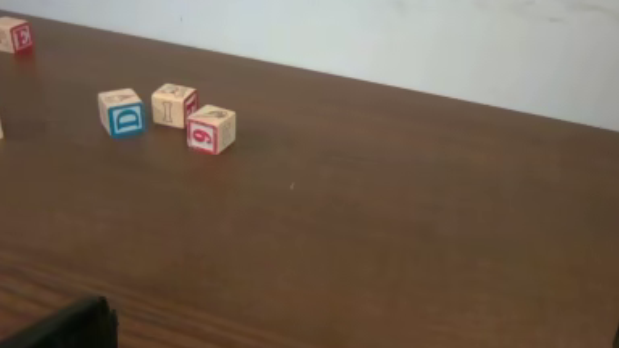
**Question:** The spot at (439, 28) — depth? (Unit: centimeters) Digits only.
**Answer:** 57.7

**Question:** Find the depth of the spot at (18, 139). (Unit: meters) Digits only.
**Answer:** 0.466

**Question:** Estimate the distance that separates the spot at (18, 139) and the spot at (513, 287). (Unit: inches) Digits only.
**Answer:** 16.4

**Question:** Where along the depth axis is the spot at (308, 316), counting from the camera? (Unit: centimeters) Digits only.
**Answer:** 32.6

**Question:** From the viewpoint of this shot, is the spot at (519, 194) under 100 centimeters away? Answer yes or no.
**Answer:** Yes

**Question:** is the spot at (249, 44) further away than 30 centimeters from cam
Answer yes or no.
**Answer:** Yes

